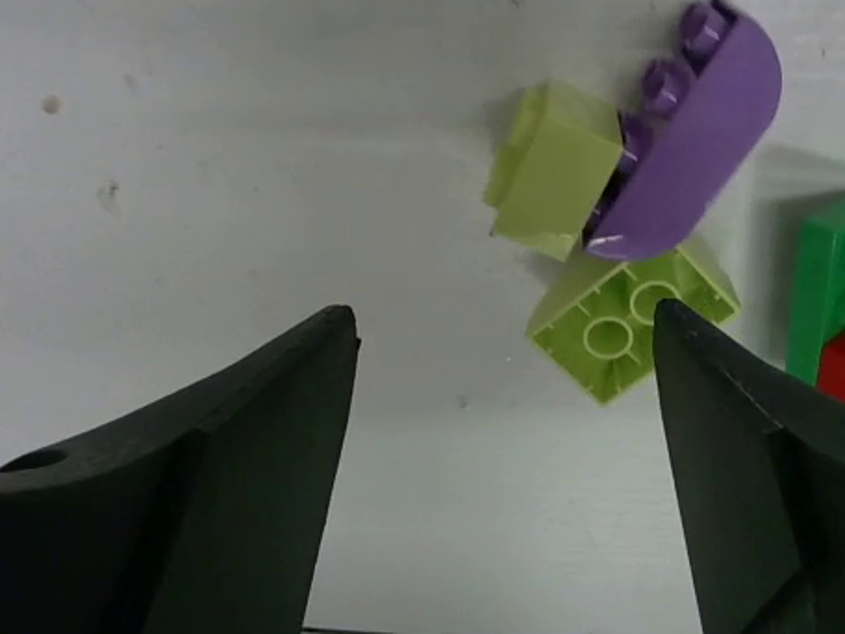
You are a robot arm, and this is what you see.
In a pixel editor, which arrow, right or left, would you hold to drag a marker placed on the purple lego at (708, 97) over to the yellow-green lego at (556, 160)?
left

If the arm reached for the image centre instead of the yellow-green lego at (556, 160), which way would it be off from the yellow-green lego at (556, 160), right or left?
left

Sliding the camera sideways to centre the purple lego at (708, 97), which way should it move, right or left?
right

